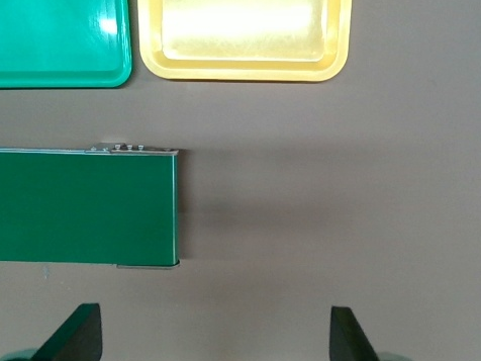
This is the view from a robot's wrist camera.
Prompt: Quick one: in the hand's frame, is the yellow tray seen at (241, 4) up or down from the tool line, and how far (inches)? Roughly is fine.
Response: up: 9 inches

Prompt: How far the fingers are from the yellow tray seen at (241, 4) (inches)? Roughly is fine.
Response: ~17 inches

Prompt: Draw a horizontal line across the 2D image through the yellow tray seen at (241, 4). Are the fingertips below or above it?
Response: below

